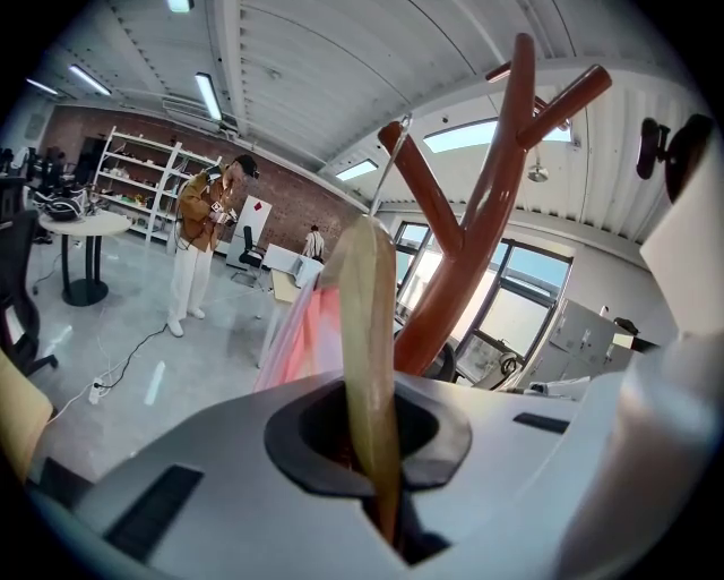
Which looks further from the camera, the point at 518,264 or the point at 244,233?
the point at 244,233

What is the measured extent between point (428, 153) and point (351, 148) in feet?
3.671

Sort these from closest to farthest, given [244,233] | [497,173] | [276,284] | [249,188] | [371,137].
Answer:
[497,173], [276,284], [371,137], [244,233], [249,188]

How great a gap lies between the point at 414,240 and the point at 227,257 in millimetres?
4040

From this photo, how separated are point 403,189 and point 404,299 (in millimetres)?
2351

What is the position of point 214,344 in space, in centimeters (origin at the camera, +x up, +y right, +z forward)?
(-57.5, -142.5, 131.8)

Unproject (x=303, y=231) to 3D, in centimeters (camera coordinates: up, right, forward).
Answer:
(134.9, -142.4, 403.5)

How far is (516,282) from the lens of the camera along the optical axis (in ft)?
6.576

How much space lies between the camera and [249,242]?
8.751 ft

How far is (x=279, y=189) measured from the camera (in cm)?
346.1

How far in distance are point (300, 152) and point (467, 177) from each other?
3.290 m

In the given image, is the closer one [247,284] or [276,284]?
[276,284]

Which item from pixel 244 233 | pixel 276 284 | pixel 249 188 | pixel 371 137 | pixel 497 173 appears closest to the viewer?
pixel 497 173

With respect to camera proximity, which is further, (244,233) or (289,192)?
(289,192)

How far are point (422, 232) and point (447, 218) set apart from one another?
13.040ft

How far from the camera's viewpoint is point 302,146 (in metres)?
2.794

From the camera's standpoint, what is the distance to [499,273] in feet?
7.142

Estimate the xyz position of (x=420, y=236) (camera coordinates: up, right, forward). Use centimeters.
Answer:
(113.2, 134.3, 369.8)

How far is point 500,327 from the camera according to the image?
2.070m

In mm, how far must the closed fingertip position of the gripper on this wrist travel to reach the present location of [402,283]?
3769

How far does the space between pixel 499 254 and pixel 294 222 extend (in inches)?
166.87

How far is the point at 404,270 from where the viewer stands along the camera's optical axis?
3.831m

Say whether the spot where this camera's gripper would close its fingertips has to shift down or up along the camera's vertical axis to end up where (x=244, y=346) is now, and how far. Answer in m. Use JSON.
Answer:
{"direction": "down", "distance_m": 0.576}

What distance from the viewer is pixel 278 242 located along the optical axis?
12.481 ft

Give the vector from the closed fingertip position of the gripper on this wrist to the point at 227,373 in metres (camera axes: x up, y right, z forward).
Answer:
(-0.696, -1.148, 1.047)

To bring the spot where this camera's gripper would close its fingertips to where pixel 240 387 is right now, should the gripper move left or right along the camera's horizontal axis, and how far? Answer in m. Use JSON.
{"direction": "left", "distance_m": 0.994}

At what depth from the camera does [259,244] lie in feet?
11.769
